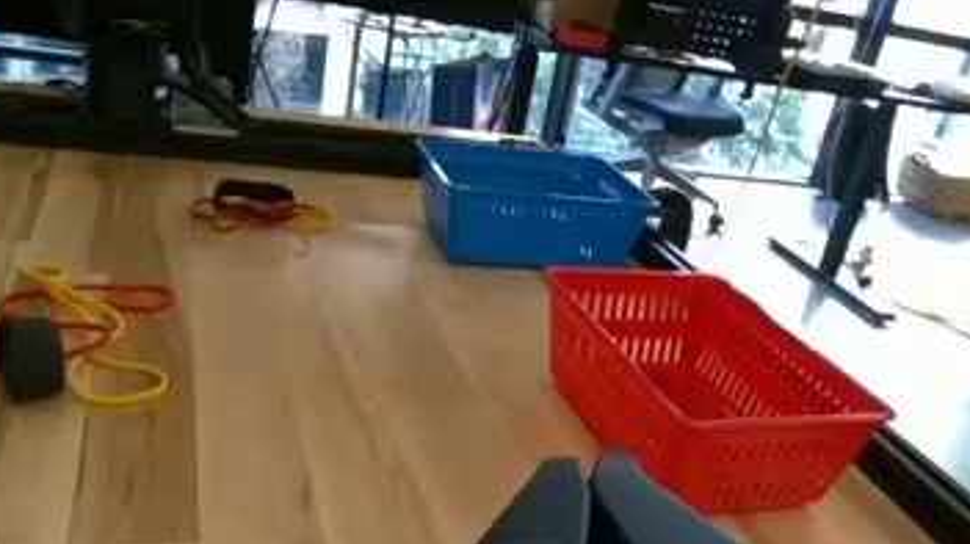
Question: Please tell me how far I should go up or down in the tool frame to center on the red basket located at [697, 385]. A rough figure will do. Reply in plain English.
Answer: The up/down move of the end effector in its own frame that lines it up with the red basket located at [697, 385] is 0.14 m down.

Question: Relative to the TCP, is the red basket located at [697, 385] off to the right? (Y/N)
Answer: Y

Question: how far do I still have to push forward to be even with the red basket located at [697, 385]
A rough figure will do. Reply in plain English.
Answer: The fingertips would draw level with the red basket located at [697, 385] after a forward move of 0.37 m.

